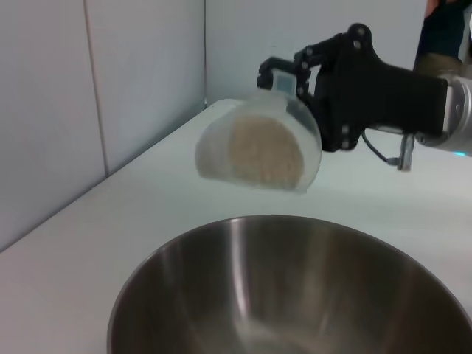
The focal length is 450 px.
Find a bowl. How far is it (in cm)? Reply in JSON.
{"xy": [271, 284], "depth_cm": 37.7}
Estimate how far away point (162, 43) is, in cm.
72.2
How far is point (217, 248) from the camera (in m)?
0.363
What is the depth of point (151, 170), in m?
0.629
